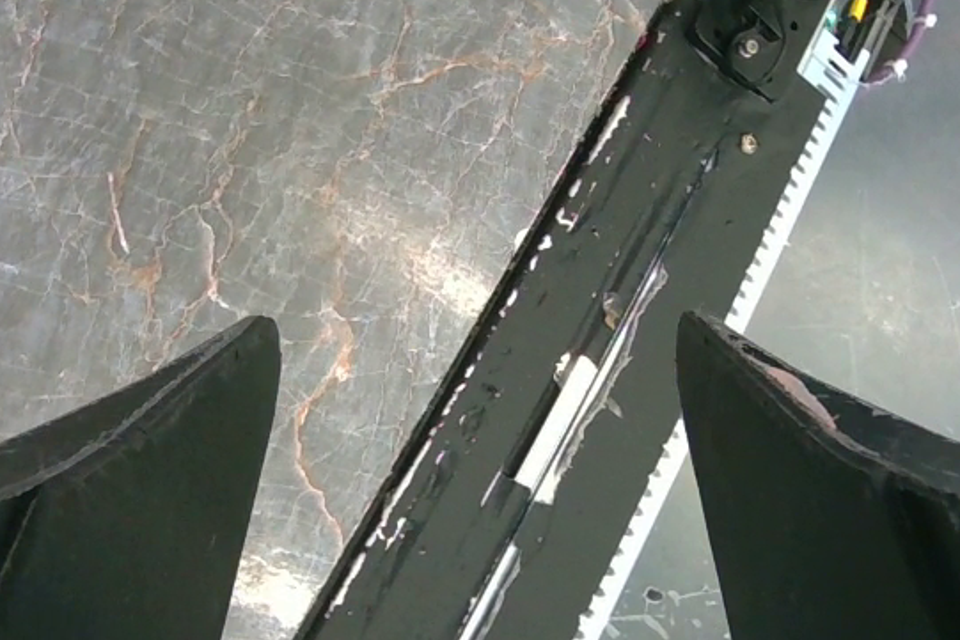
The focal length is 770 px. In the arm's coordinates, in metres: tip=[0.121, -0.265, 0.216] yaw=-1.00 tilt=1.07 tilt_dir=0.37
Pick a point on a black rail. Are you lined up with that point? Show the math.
Black rail: pixel (609, 341)
Where the gripper would land if lowered straight down: (321, 342)
Offset right in the image ~ 0.146 m
Offset up in the image ~ 0.000 m
Image right, in the arm's axes = (cos(yaw), sin(yaw)) = (cos(-1.00), sin(-1.00)) = (0.540, -0.841)
Image up, in the arm's axes = (-sin(yaw), cos(yaw)) = (0.841, 0.540)
Move = offset right * image right + offset up * image up = 0.146 * (0.540, -0.841) + 0.000 * (0.841, 0.540) = (0.079, -0.123) m
Goal = tip + move = (0.121, -0.265) + (0.079, -0.123) = (0.200, -0.388) m
Length of the move = sqrt(0.079**2 + (-0.123)**2) = 0.146 m
Lined up (within 0.02 m)? 0.146 >= 0.02, so no
